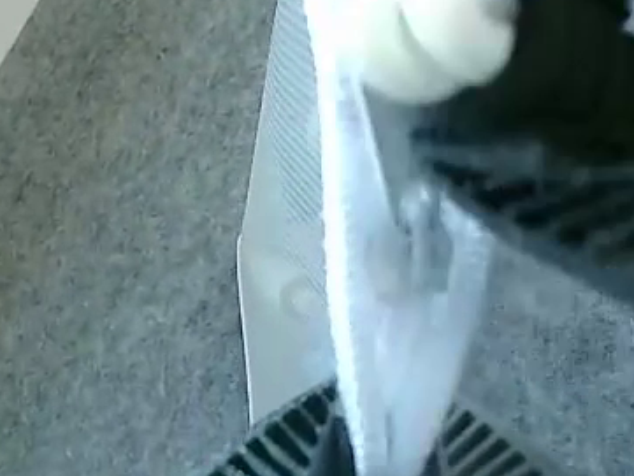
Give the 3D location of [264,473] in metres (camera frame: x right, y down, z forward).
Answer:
(-0.007, 0.030, 0.102)

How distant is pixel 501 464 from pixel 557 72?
4.9 centimetres

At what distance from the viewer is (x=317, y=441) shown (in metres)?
0.110

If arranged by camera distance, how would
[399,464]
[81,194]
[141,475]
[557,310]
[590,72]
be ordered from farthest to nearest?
[81,194]
[141,475]
[557,310]
[399,464]
[590,72]

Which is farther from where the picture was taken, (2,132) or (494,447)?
(2,132)

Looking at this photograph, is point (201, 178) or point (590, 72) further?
point (201, 178)

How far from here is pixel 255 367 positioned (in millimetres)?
305

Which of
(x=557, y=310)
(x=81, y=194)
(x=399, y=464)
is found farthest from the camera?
(x=81, y=194)

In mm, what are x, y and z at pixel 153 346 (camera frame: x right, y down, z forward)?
(-67, 45, 334)

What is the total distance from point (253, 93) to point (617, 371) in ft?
0.640

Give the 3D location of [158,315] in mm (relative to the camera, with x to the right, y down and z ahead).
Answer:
(-66, 33, 339)

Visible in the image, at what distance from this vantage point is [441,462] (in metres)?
0.102

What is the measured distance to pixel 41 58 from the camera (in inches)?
16.95

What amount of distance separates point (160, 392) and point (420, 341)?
238mm

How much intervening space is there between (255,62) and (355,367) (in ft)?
0.896

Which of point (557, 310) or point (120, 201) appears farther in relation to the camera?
point (120, 201)

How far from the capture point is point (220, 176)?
0.347 meters

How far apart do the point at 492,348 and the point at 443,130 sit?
182 millimetres

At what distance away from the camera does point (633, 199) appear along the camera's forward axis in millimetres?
76

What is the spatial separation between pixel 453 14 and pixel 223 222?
0.262 meters

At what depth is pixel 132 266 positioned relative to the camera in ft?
1.164

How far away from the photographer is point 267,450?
10.6 centimetres

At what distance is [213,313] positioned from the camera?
0.325 m
